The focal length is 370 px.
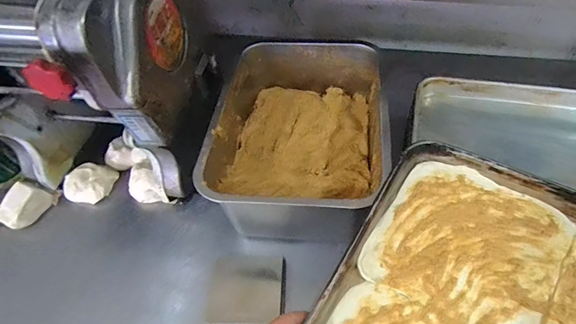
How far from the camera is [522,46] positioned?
2.791 feet

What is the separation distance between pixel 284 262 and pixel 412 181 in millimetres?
236

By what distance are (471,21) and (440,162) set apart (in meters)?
0.564

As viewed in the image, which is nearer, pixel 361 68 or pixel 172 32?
pixel 172 32

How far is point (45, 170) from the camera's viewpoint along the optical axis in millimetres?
676

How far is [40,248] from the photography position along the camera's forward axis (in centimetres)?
65.2

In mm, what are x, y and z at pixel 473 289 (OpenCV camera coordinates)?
(191, 131, 363)

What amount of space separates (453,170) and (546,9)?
1.971 ft

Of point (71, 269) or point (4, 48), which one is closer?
point (4, 48)

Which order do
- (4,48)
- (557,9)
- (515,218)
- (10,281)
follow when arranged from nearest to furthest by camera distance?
(515,218) → (4,48) → (10,281) → (557,9)

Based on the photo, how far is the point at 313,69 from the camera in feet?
2.354

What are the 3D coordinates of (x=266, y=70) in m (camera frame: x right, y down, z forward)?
(-0.040, -0.177, 0.720)

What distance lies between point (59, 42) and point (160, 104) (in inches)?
4.90

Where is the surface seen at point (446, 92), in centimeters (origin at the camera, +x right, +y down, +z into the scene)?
(25.3, -11.1, 57.0)

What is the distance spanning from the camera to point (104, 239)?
2.167 feet

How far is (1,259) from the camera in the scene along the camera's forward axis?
636 millimetres

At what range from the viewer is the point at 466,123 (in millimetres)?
554

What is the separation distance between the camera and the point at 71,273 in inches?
25.26

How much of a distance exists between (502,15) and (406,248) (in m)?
0.692

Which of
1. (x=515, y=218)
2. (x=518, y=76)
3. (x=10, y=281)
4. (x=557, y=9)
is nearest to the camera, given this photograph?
(x=515, y=218)

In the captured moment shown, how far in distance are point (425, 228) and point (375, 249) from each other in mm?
64

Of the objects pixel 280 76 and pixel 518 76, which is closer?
pixel 280 76

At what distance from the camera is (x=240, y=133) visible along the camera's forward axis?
0.661 metres
